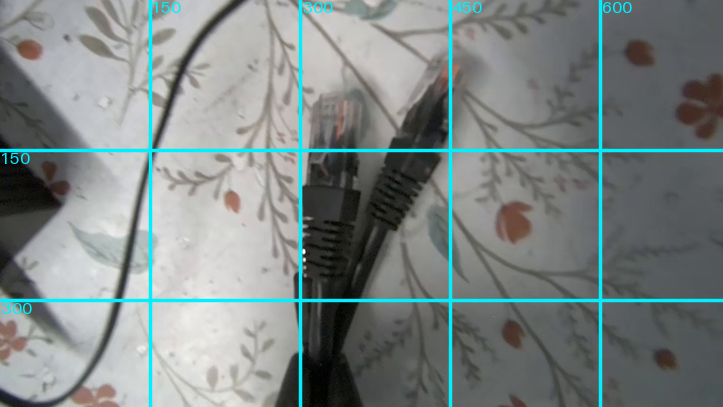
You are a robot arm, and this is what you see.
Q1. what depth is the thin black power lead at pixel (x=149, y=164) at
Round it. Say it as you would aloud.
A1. Ten centimetres

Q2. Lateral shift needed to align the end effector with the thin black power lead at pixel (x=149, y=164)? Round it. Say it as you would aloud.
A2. Five centimetres to the left

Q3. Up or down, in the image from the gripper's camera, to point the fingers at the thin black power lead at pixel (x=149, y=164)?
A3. Up

